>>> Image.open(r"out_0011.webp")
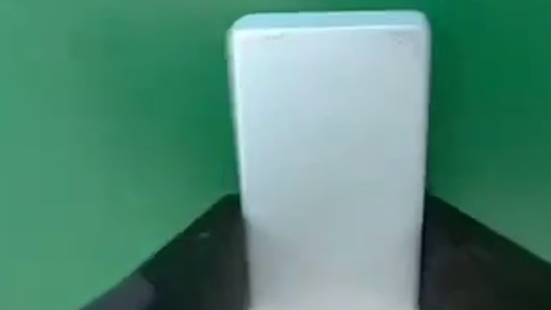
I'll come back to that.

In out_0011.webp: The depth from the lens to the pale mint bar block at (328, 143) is 0.09 metres.
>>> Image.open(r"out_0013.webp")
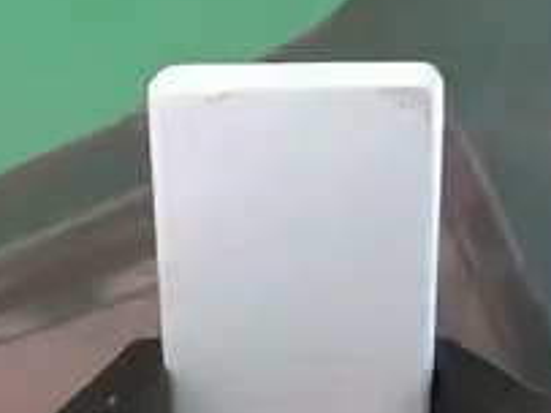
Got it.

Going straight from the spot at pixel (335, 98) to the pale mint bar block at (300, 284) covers 0.02 metres.
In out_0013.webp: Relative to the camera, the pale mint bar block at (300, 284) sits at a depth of 0.09 metres.
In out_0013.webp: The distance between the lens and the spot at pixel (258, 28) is 0.25 metres.
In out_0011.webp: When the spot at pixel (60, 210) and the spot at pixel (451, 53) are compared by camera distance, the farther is the spot at pixel (60, 210).
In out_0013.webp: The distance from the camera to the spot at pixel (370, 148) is 0.09 metres.
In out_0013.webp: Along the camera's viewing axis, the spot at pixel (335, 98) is 0.09 metres out.
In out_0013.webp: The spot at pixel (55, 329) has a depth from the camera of 0.23 metres.
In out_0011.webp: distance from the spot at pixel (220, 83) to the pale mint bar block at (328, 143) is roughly 0.02 metres
